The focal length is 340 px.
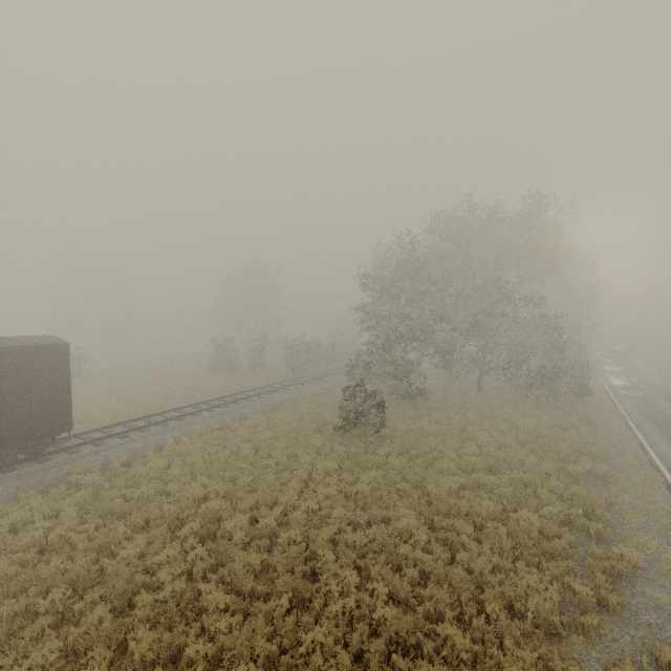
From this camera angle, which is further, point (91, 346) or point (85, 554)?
point (91, 346)

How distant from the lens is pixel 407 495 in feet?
40.3

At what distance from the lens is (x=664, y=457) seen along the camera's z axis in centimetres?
1498

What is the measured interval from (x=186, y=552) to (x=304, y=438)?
823cm

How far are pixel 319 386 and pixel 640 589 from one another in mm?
22731

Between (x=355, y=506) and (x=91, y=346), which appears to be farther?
(x=91, y=346)

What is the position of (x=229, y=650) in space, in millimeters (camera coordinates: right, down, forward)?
(-2054, 6082, 6477)

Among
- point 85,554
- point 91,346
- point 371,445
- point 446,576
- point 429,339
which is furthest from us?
point 91,346

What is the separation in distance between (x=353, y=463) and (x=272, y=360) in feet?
112

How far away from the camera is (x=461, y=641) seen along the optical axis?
629 centimetres

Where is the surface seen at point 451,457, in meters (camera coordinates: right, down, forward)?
(5.16, 5.44, 14.95)

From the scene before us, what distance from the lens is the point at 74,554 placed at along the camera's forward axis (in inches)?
353

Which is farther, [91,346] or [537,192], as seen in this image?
[91,346]

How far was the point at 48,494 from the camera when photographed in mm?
11336

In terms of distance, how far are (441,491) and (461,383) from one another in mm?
19718

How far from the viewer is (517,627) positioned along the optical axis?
7066 millimetres

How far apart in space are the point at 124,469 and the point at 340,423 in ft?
34.6

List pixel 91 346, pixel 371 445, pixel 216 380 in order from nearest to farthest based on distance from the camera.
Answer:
pixel 371 445 < pixel 216 380 < pixel 91 346

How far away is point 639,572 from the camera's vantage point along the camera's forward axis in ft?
26.8

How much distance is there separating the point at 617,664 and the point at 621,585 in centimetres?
262

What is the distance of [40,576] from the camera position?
798 cm

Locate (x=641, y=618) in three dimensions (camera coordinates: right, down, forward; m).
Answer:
(6.57, 6.07, 7.21)
